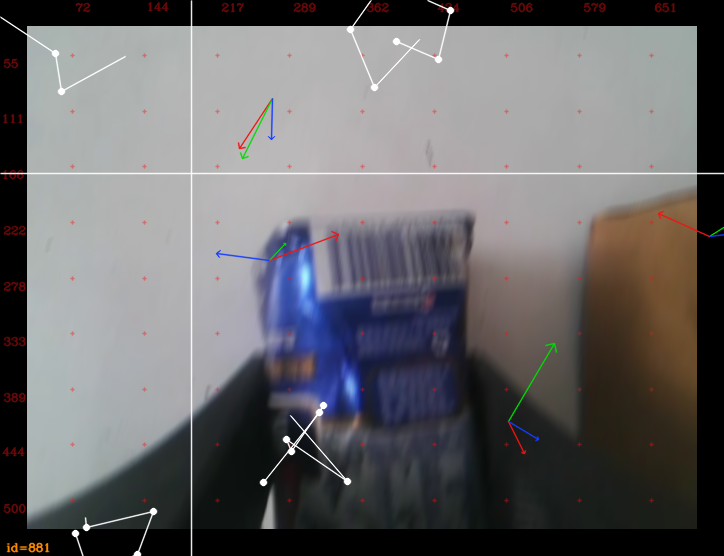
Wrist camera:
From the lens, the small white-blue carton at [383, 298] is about 88 millimetres away.
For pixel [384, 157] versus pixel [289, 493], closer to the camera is pixel [289, 493].
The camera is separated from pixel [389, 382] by 87 millimetres.
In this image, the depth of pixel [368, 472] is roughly 81 millimetres.
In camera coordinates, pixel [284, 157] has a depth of 156 millimetres.
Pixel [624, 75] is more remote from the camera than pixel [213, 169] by 35 millimetres.
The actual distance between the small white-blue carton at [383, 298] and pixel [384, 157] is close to 84 millimetres.
